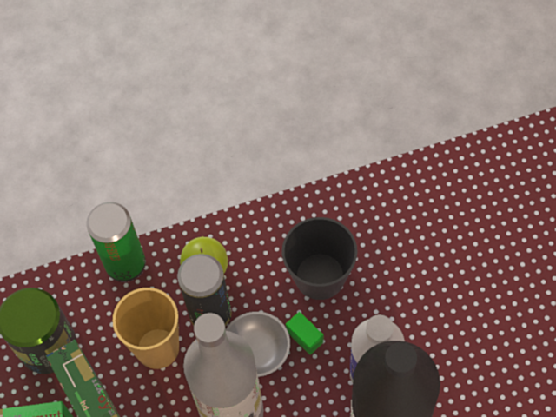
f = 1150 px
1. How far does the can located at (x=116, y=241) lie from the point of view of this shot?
1.36 m
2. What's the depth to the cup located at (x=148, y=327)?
1.43 m
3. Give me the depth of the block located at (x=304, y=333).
1.40 m
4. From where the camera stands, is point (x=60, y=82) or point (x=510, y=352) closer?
point (x=510, y=352)
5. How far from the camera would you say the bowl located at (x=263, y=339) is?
1.43 m
